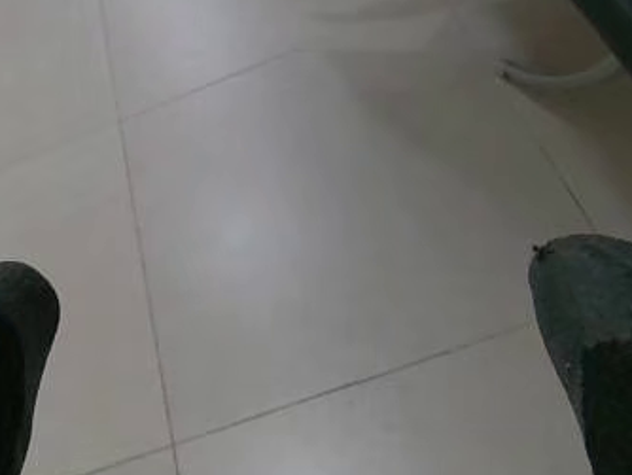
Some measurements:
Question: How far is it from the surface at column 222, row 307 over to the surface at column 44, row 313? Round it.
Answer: approx. 90 cm

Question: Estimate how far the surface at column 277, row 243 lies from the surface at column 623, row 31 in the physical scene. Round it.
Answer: approx. 84 cm

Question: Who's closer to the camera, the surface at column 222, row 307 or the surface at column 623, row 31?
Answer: the surface at column 623, row 31

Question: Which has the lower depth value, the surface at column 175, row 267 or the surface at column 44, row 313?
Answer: the surface at column 44, row 313

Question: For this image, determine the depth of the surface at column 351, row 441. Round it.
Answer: approx. 88 cm

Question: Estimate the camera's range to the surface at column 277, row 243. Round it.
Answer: approx. 101 cm

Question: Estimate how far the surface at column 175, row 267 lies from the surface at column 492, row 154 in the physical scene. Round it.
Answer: approx. 44 cm

